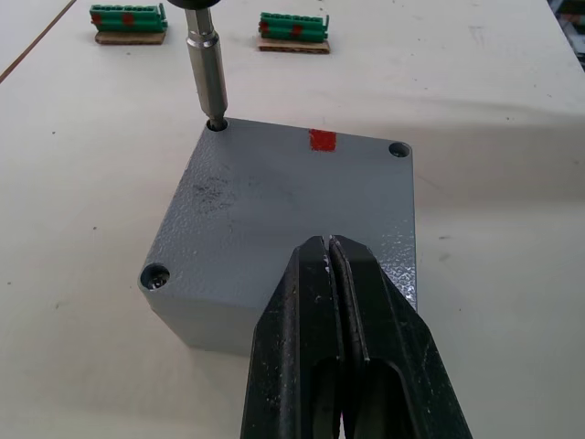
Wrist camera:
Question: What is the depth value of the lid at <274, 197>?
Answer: Around 4.5 inches.

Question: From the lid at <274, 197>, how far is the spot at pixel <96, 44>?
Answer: Around 8.4 inches.

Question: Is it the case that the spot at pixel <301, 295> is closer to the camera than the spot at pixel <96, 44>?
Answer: Yes.

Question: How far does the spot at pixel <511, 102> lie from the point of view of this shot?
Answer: Around 9.4 inches.

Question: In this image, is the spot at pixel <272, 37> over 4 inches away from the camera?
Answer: Yes.

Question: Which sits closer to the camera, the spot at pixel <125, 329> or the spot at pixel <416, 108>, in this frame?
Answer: The spot at pixel <125, 329>.

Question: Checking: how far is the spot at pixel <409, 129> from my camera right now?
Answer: Around 8.5 inches.

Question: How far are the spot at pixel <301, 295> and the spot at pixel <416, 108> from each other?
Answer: Around 7.8 inches.

